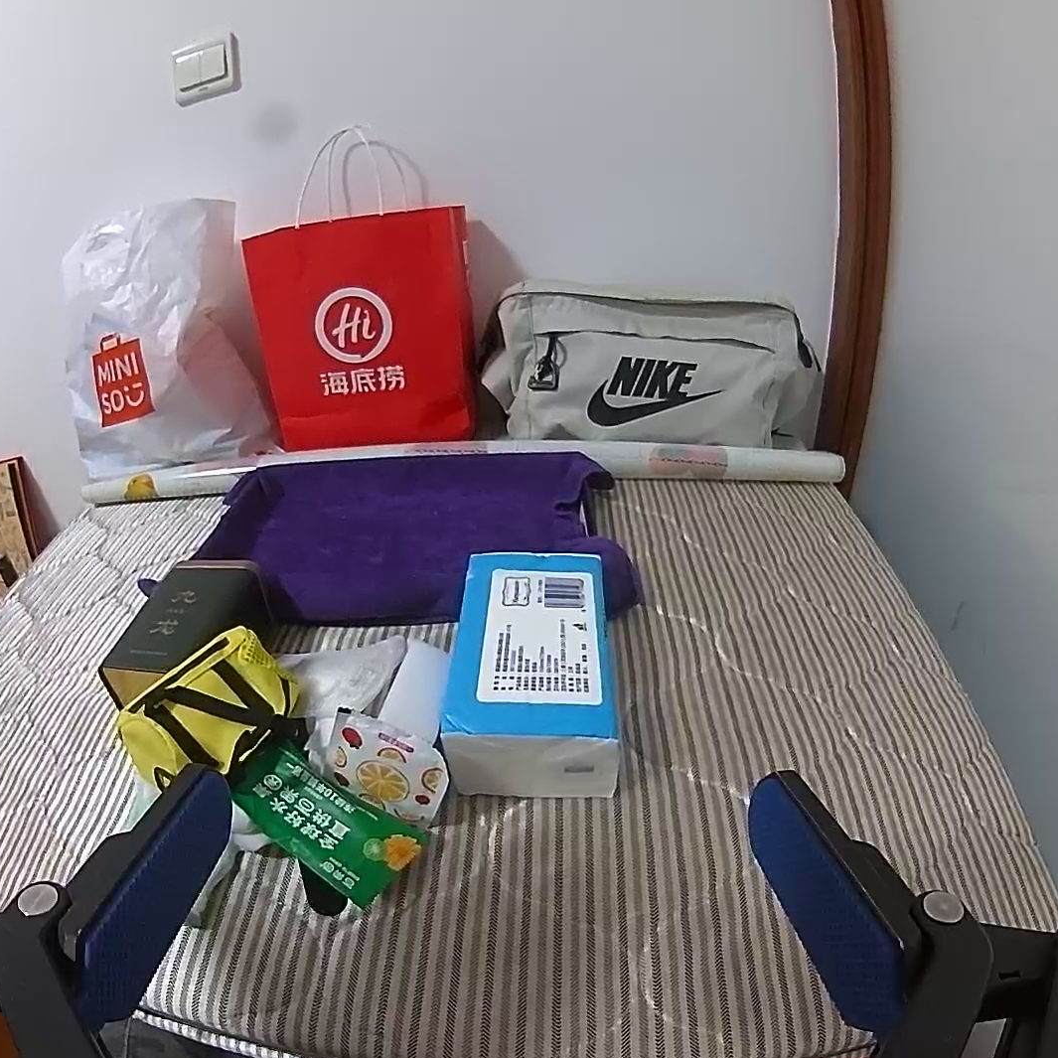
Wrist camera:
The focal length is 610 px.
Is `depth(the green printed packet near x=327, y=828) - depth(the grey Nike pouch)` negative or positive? Negative.
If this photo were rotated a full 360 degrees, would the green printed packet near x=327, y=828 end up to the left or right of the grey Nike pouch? Left.
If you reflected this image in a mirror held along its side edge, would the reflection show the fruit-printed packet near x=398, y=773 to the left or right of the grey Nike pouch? Right.
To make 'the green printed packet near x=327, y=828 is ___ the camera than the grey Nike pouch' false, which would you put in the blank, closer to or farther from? Farther from.
